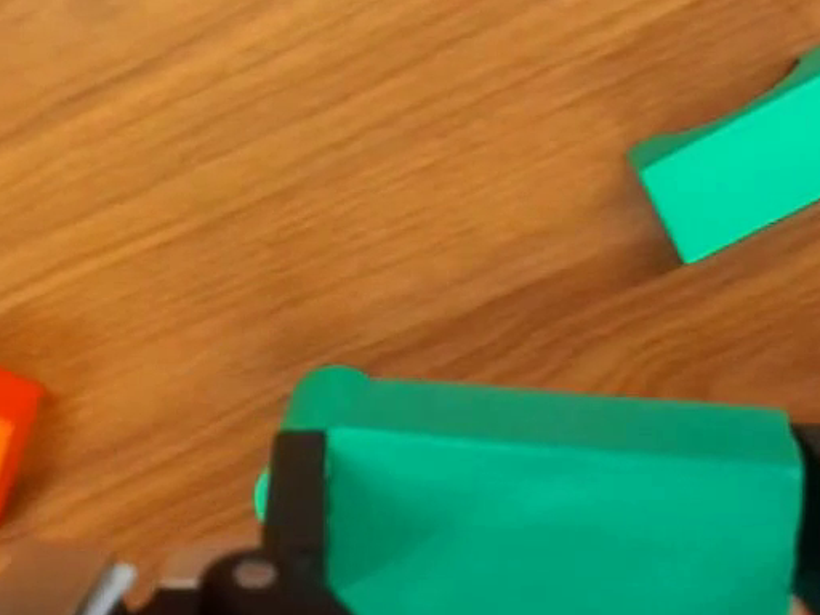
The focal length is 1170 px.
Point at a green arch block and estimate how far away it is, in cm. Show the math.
Position in the image: (774, 159)
Edge pixels: (746, 107), (799, 211)
Apparent size = sqrt((799 - 746)**2 + (211 - 107)**2) = 117 px
True size ~ 3.3 cm
Distance = focal length * true size / apparent size = 1170 * 3.3 / 117 = 33.0 cm
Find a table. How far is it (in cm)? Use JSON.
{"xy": [148, 120], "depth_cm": 35.5}
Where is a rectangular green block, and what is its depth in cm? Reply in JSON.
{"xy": [564, 553], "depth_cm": 16.4}
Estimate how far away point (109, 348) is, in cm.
38.4
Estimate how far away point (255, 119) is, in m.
0.353
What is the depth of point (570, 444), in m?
0.163
